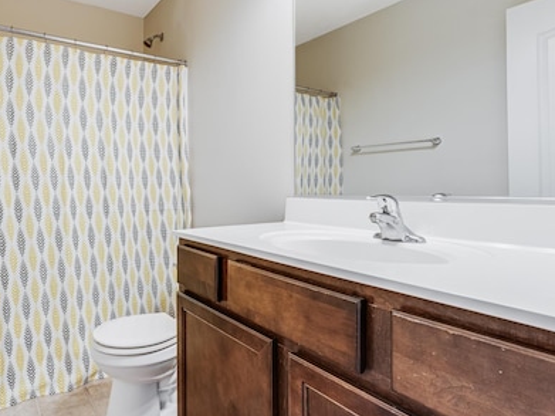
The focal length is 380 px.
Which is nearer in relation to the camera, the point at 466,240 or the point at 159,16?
the point at 466,240

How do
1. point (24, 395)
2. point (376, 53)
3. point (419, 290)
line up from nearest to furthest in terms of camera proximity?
point (419, 290)
point (376, 53)
point (24, 395)

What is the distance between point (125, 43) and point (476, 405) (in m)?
2.86

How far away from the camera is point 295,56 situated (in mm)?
1564

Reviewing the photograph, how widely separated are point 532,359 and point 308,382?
44 centimetres

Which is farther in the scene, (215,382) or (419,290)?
(215,382)

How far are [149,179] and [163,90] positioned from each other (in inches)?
21.6

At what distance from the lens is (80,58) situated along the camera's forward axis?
1.82 m

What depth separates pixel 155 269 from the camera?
217 centimetres

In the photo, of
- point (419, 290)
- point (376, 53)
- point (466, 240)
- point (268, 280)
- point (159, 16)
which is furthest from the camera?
point (159, 16)

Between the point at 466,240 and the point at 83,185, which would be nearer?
the point at 466,240

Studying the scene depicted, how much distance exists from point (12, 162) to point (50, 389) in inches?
45.6

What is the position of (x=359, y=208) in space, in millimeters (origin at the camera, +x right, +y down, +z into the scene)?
(269, -5, 1367)

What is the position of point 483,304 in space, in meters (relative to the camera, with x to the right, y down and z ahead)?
(0.28, 0.13, 0.59)

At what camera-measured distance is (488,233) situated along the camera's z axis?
1.08 meters

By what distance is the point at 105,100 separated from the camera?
1.93m

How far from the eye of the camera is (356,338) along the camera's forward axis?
75cm

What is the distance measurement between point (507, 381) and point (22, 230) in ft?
6.31

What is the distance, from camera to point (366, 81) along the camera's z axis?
1411 mm

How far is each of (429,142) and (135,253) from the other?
1594 mm

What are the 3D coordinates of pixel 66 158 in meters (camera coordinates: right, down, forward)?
(-1.11, -0.26, 1.81)

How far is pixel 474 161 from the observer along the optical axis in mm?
1162

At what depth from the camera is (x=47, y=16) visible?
223 cm
